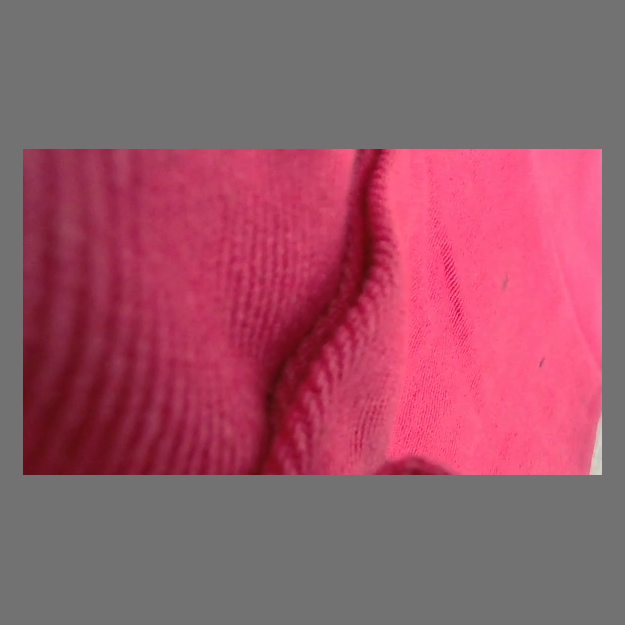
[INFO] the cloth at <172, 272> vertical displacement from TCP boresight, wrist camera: 2.0in up
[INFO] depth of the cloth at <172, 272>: 2.4in
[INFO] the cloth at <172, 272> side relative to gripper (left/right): left
